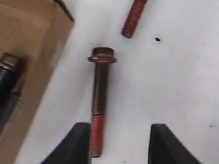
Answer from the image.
Compute the depth of the surface at 104,149 in camera coordinates.
1: 0.04 m 2: 0.10 m 3: 0.45 m 4: 0.21 m
4
Out of the surface at 48,103 and the surface at 57,150, which one is the farther away?
1: the surface at 57,150 2: the surface at 48,103
2
Tell me how far it is between the surface at 57,150 and the surface at 104,149.
1: 0.07 m 2: 0.12 m 3: 0.19 m 4: 0.05 m
2
How far into the scene is the surface at 127,15, counting from the camera?
1: 0.22 m 2: 0.45 m
1
Judging from the image, how far is the surface at 68,19 from the surface at 188,14?
1: 0.09 m 2: 0.17 m
1
How far back from the lens is the surface at 68,19?
1: 0.22 m 2: 0.10 m 3: 0.98 m 4: 0.46 m
1
What depth does the camera see the surface at 138,86 at?
1: 0.15 m 2: 0.21 m 3: 0.31 m
2
Guess how far the surface at 188,14 is from the lens.
1: 0.46 m 2: 0.21 m
2
